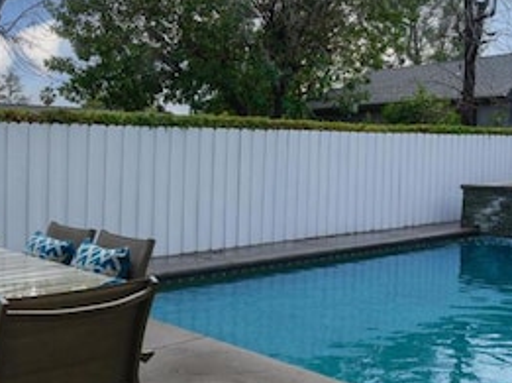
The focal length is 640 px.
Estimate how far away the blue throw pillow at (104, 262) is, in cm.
308.4
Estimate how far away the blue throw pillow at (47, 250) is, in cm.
349.1
